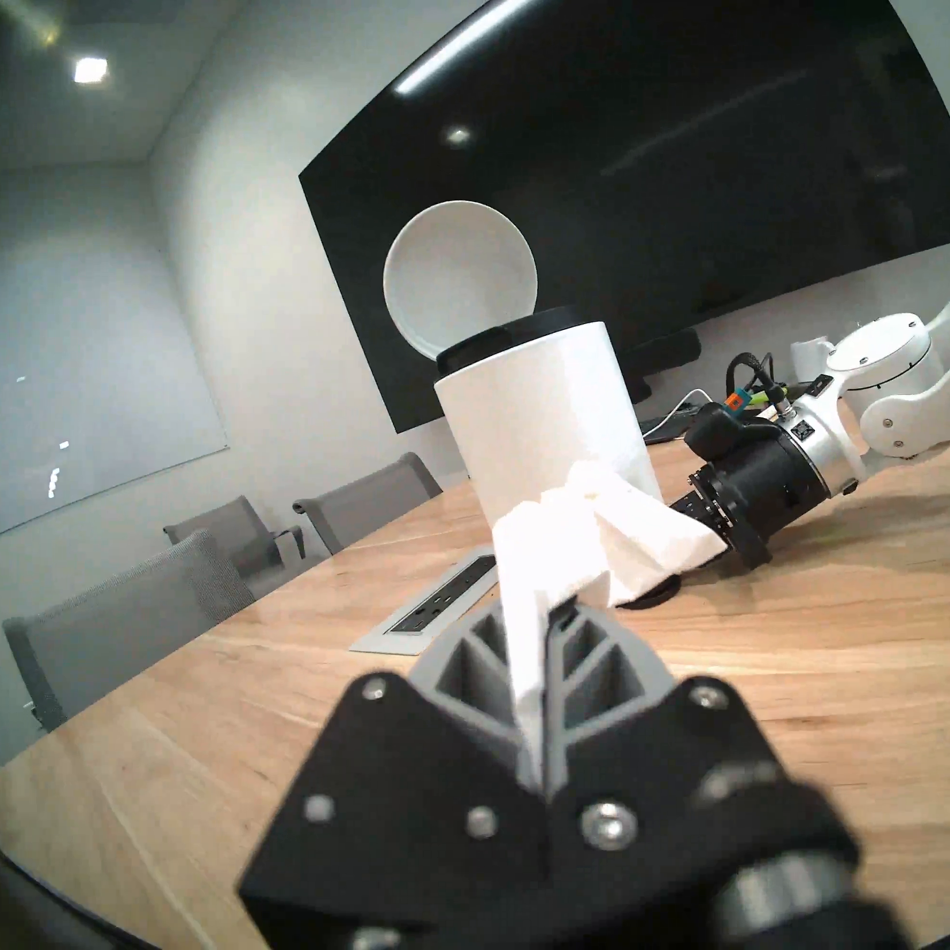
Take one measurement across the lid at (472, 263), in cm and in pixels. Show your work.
Physical size ≈ 16.8 cm
Endpoints: (386, 304), (525, 239)
Apparent size = √((525 − 386)² + (304 − 239)²) = 153 px
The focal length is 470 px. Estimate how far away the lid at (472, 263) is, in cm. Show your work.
Distance from the camera = focal length × physical size ÷ apparent size = 470 × 16.8 ÷ 153 = 51.6 cm
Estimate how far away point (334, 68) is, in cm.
137.4
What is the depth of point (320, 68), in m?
1.402
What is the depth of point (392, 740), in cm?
6.8
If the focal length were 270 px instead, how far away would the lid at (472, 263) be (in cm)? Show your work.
Distance from the camera = focal length × physical size ÷ apparent size = 270 × 16.8 ÷ 153 = 29.6 cm
